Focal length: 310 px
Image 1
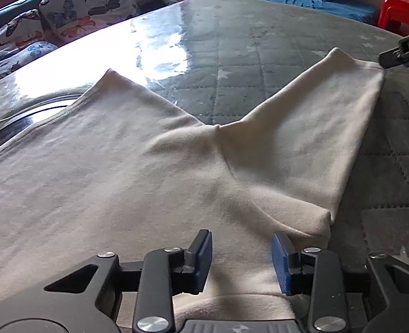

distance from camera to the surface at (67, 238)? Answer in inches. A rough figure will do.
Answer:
8 inches
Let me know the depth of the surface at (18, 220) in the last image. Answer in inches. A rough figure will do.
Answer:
8 inches
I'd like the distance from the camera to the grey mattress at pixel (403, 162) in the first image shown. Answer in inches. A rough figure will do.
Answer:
8 inches
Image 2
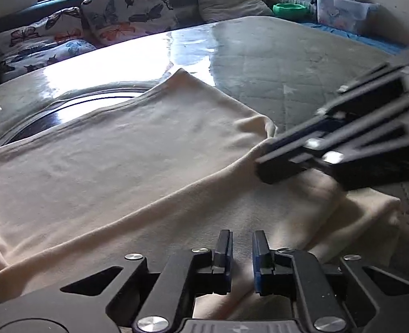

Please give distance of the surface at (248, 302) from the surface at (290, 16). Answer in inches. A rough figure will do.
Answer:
94 inches
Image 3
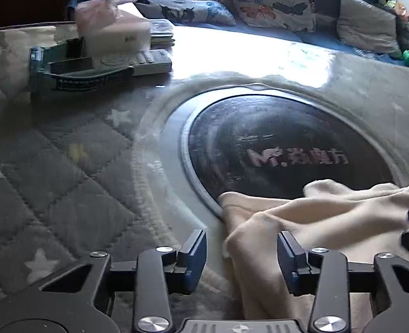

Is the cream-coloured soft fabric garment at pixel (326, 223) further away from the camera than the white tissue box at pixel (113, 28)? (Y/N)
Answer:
N
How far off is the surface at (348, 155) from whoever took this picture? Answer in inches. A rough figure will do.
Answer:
12 inches
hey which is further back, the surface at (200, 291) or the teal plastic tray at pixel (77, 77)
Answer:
the teal plastic tray at pixel (77, 77)
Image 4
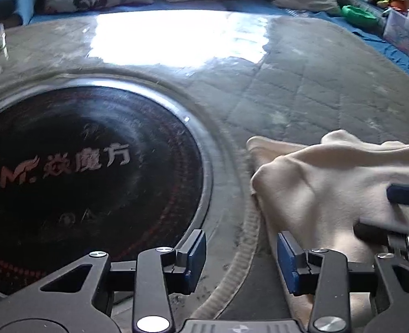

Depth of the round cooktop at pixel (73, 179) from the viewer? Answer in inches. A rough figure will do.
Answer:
9 inches
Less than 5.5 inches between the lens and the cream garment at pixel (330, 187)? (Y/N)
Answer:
N
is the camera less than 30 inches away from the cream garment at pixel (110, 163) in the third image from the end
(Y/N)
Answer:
Y
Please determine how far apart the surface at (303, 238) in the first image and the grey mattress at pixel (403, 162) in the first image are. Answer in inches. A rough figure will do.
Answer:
5 inches
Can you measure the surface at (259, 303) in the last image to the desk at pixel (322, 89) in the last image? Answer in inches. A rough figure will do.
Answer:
12 inches
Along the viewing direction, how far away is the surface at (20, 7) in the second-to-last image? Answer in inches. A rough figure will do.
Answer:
68 inches
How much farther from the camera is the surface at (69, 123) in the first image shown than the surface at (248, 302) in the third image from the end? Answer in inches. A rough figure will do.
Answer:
7 inches
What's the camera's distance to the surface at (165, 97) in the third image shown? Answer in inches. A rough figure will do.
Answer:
13 inches
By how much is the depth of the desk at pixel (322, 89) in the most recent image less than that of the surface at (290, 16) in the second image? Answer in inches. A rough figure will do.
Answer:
67 inches
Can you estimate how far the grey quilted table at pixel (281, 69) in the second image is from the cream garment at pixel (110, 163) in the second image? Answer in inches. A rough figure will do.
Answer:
12 inches
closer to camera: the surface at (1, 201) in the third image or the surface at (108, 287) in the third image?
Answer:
the surface at (108, 287) in the third image
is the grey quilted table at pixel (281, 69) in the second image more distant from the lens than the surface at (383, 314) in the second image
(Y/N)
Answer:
Y
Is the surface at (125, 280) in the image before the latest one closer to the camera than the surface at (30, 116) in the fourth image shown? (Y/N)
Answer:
Y
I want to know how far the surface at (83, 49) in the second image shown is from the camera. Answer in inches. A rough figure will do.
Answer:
62 inches
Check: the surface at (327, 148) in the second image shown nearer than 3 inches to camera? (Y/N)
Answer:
N
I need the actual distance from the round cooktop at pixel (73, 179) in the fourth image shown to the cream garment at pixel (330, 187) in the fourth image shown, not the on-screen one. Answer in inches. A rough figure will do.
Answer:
8 inches
